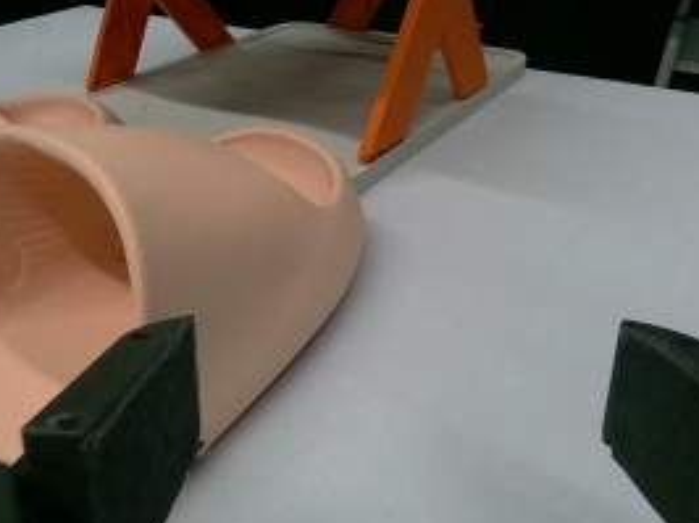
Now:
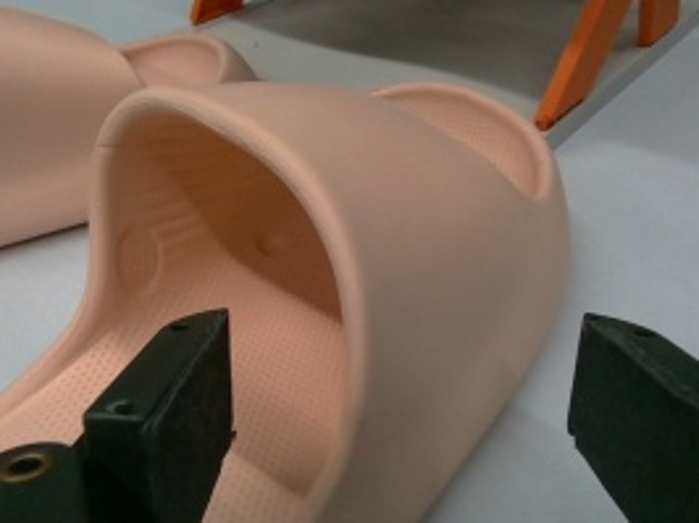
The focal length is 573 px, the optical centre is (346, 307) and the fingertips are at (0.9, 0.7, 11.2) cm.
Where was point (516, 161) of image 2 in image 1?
[314, 181]
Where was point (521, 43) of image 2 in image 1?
[364, 99]
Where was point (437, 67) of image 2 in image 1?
[291, 120]
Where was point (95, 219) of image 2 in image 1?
out of view
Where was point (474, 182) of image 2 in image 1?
[259, 192]
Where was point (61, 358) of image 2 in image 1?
out of view
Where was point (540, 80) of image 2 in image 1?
[363, 125]
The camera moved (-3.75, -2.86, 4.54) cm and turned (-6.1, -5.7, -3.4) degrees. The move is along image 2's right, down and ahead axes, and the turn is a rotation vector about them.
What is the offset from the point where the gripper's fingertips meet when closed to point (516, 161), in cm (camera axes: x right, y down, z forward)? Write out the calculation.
Same point in image 1: (314, 181)
Lens distortion: small
Without the rotation = (314, 181) rotated by (6.1, 5.7, 3.4) degrees = (381, 115)
Parallax in x = 381 - 516 = -135 px
Pixels from centre = 381 - 346 = 35 px
Depth = (focal length * move right - pixels from centre * move ahead) / parallax = (573 * (-3.75) - 35 * 4.54) / (-135) = (-2148.75 - 158.9) / (-135) = -2307.65 / (-135) = 17.1 cm
Right of the camera = (x - centre x) * depth / focal length = (516 - 346) * 17.1 / 573 = 5.1 cm
Down from the camera = (y - centre y) * depth / focal length = (161 - 307) * 17.1 / 573 = -4.4 cm
From the fingertips = (right, down, depth) - fingertips = (5.1, -4.4, 17.1) - (0.9, 0.7, 11.2) = (4.2, -5.1, 5.9) cm
Between the fingers? no
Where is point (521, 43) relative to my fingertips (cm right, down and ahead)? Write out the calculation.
Same point in image 1: (364, 99)
Lens distortion: small
Without the rotation = (364, 99) rotated by (6.1, 5.7, 3.4) degrees = (439, 28)
Parallax in x = 439 - 521 = -82 px
Pixels from centre = 439 - 346 = 93 px
Depth = (focal length * move right - pixels from centre * move ahead) / parallax = (573 * (-3.75) - 93 * 4.54) / (-82) = (-2148.75 - 422.22) / (-82) = -2570.97 / (-82) = 31.4 cm
Right of the camera ~ 9.7 cm
Down from the camera ~ -14.5 cm
From the fingertips = (right, down, depth) - fingertips = (9.7, -14.5, 31.4) - (0.9, 0.7, 11.2) = (8.8, -15.2, 20.2) cm
Between the fingers? no
